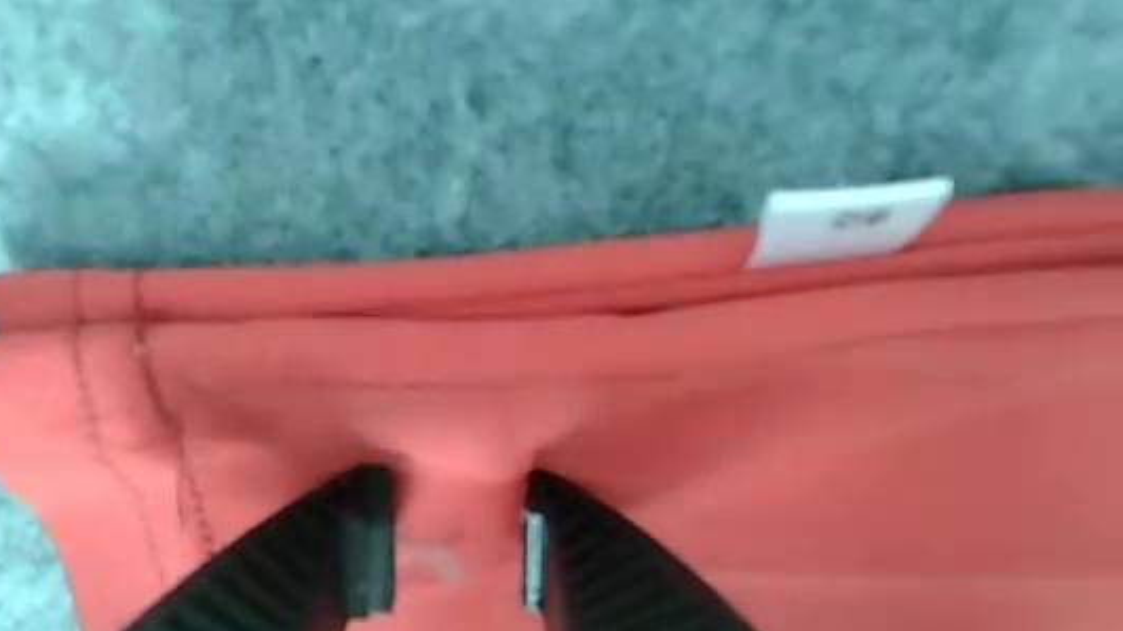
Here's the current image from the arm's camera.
* **d(the white tag seen at [853, 220], the red shirt seen at [786, 421]):** 1.0in.
* **the white tag major axis length:** 0.8in.
